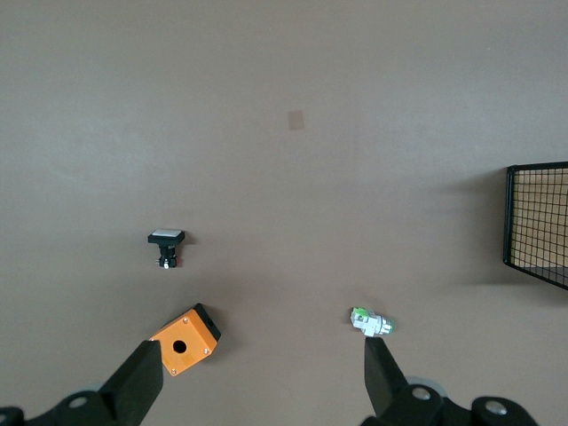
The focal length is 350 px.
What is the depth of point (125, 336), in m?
0.60
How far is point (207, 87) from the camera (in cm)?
54.7
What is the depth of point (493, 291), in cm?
55.3
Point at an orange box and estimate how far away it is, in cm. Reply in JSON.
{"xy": [188, 339], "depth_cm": 52.6}
